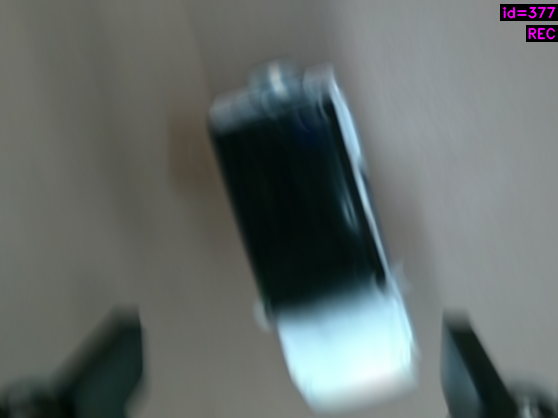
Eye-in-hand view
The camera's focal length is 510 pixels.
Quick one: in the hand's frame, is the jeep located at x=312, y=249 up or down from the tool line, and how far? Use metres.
Up by 0.025 metres.
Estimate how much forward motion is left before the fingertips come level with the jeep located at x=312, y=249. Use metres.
0.010 metres.
